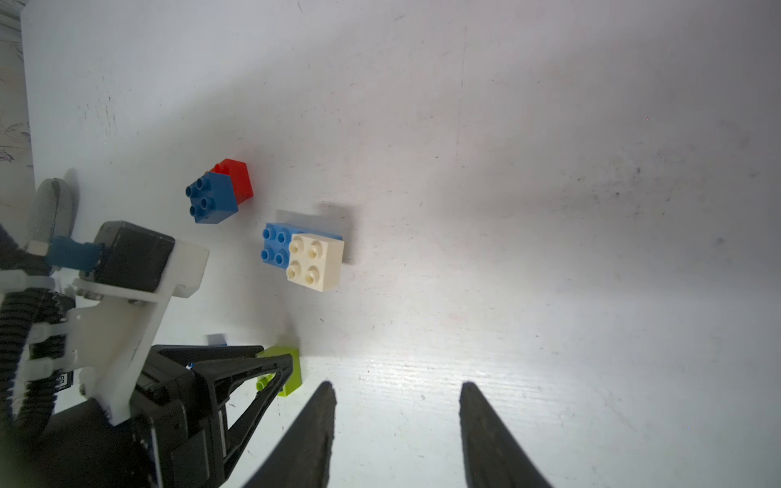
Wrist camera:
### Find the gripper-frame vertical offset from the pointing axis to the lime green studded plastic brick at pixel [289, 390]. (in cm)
12.2 cm down

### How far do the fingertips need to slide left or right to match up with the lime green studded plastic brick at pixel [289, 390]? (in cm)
8.8 cm to the left

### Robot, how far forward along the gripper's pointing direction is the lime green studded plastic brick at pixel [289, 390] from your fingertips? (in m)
0.094 m

